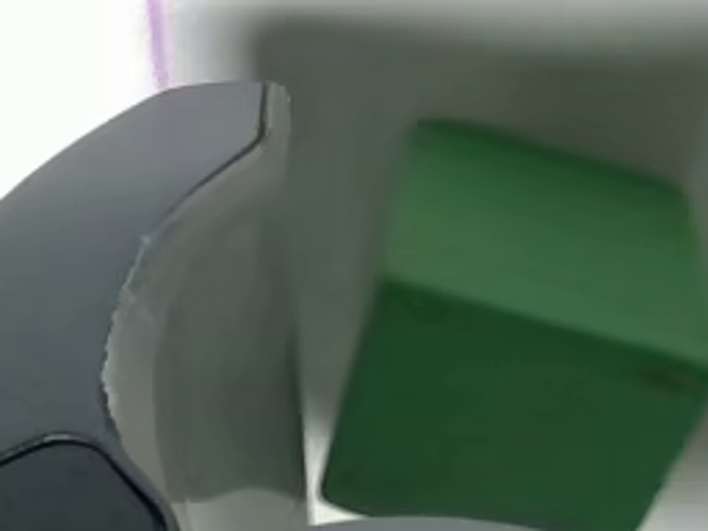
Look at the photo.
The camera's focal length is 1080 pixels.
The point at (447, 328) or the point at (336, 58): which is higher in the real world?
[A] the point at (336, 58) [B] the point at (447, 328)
B

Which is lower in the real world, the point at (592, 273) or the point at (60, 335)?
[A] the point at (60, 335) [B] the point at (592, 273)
B

